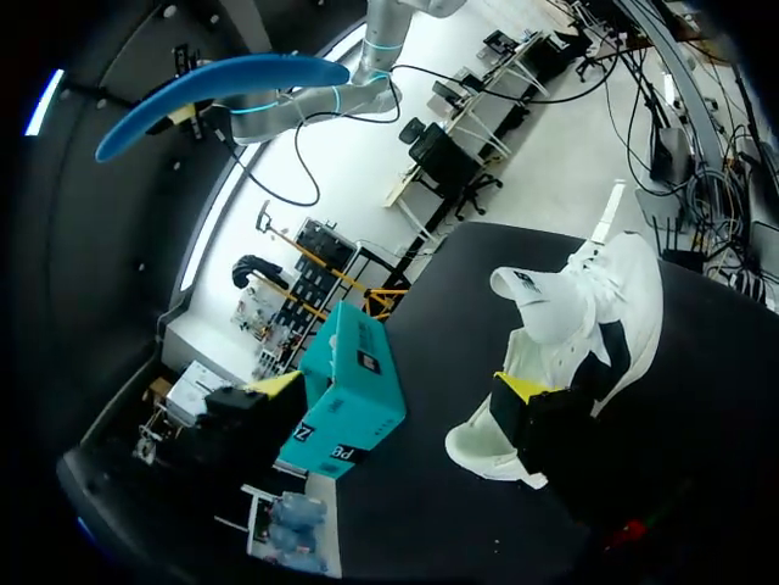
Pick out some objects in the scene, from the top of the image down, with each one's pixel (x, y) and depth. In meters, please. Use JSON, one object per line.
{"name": "black computer monitor", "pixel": [453, 98], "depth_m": 2.486}
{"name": "white desk", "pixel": [475, 126], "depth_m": 2.753}
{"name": "black office chair", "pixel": [457, 174], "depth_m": 2.344}
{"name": "orange pallet jack", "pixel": [379, 304], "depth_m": 2.794}
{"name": "teal box", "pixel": [354, 396], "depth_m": 0.399}

